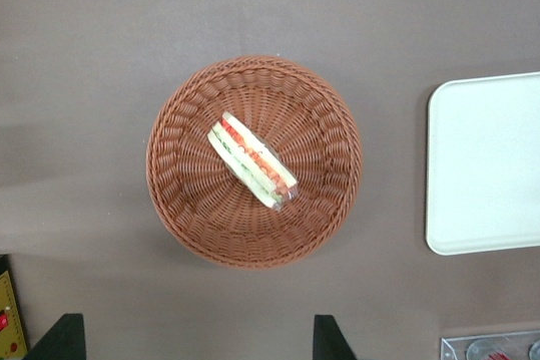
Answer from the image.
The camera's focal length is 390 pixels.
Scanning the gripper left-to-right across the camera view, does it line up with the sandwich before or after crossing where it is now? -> after
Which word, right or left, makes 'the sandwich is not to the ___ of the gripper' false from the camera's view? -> right
